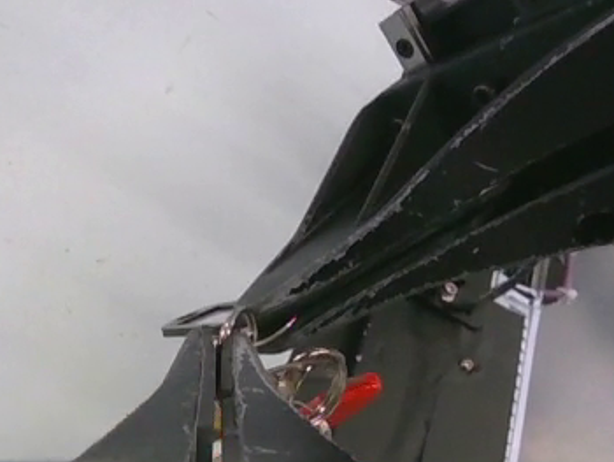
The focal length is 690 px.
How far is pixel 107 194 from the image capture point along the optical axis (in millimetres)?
446

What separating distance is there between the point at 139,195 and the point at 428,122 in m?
0.31

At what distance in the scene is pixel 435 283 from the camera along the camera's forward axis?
16.0cm

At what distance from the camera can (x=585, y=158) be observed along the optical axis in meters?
0.15

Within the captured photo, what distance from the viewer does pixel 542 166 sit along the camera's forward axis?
0.15 m

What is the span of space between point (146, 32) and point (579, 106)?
458mm

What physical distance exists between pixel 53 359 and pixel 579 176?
1.014 feet

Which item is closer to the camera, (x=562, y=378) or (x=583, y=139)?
(x=583, y=139)

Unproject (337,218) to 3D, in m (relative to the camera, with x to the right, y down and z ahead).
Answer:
(0.008, -0.003, 0.181)

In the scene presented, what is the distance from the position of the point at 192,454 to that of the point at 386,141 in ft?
0.43

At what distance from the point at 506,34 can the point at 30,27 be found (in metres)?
0.42

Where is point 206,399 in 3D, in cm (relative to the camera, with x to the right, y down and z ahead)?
(-1.5, 2.6, 10.3)

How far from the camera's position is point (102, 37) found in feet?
1.71

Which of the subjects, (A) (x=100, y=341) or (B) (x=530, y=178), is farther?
(A) (x=100, y=341)

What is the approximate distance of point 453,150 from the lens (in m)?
0.15

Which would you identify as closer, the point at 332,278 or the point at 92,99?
the point at 332,278

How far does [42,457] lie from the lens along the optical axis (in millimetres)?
341

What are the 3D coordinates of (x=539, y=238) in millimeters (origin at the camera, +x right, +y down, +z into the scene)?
(50, 2, 156)

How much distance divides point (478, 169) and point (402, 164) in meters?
0.03

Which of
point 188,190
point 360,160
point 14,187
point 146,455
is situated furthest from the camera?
point 188,190

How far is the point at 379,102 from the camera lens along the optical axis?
0.20 metres

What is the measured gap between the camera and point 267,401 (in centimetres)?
10.2

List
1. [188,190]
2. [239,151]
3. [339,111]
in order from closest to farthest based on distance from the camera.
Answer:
1. [188,190]
2. [239,151]
3. [339,111]
